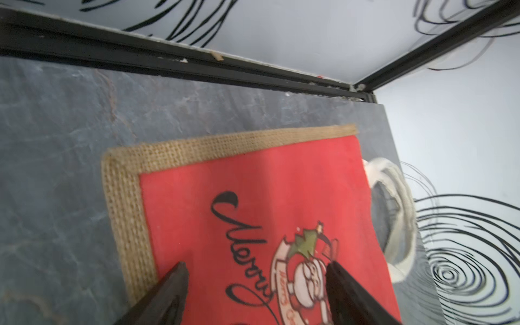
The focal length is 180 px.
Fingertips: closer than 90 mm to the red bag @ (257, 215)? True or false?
true
